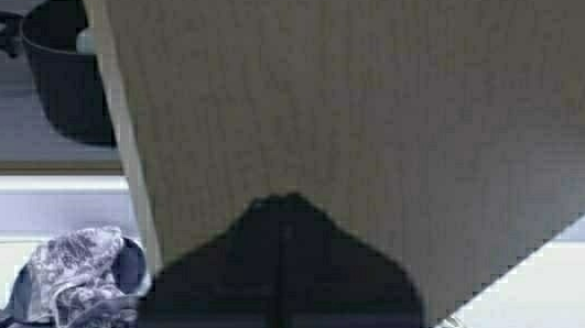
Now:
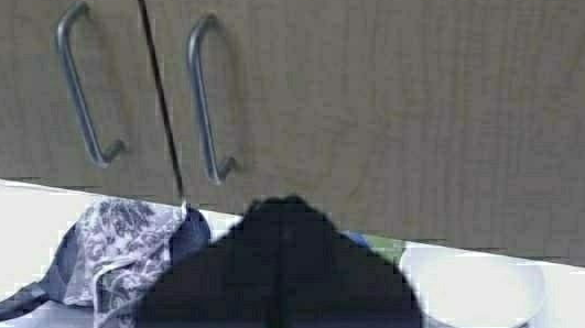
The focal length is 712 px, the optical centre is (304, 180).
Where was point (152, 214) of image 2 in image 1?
[94, 245]
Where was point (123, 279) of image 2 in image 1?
[79, 293]
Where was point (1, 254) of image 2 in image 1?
out of view
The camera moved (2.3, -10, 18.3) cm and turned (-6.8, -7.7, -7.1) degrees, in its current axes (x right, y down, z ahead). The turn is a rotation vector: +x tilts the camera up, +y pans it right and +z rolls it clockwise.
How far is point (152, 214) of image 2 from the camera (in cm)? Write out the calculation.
In image 1: (94, 245)
Lens distortion: small
With the camera's turn undone = (94, 245) rotated by (6.8, 7.7, 7.1) degrees = (194, 140)
Shift in y = 140 - 214 = -74 px
Pixels from centre = 140 - 180 = -40 px
Depth = (focal length * move down - pixels from centre * move ahead) / shift = (712 * (-10) - (-40) * 18.3) / (-74) = (-7120 - (-732)) / (-74) = -6388 / (-74) = 86.3 cm
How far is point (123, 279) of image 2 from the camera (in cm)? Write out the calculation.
In image 1: (79, 293)
Lens distortion: small
With the camera's turn undone = (79, 293) rotated by (6.8, 7.7, 7.1) degrees = (176, 184)
Shift in y = 184 - 279 = -95 px
Pixels from centre = 184 - 180 = 4 px
Depth = (focal length * move down - pixels from centre * move ahead) / shift = (712 * (-10) - 4 * 18.3) / (-95) = (-7120 - 73.2) / (-95) = -7193.2 / (-95) = 75.7 cm
